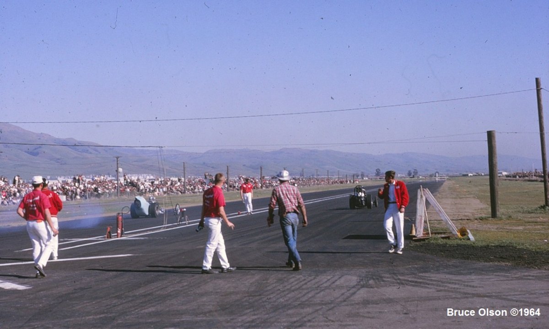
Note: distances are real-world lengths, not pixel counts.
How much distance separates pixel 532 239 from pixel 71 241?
14700 mm

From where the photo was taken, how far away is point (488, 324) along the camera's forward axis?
7.22 metres

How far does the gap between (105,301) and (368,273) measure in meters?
4.87

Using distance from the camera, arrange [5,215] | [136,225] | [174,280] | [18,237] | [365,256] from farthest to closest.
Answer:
[5,215]
[136,225]
[18,237]
[365,256]
[174,280]

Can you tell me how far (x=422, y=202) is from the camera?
683 inches

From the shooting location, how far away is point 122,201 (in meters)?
58.9

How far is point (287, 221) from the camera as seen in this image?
37.8 feet

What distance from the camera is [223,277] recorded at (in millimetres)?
11000

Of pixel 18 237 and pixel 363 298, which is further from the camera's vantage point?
pixel 18 237

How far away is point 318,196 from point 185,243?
46243mm

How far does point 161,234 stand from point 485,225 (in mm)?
12433

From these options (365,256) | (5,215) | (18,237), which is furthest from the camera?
(5,215)

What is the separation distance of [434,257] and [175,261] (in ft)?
19.3

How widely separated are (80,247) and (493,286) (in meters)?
12.4

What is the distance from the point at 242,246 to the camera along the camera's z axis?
16.8 meters

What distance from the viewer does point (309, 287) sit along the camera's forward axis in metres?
9.81

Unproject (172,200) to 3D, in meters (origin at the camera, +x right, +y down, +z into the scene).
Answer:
(-10.64, 3.78, 61.38)

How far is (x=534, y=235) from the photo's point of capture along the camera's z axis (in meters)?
18.3

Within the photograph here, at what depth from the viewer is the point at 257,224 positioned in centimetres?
2550

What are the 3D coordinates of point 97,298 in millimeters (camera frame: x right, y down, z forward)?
(-2782, 2100, 9258)

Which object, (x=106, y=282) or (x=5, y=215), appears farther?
(x=5, y=215)

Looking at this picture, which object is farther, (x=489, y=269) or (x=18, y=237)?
(x=18, y=237)

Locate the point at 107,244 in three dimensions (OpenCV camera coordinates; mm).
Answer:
(-5234, 2513, 18469)
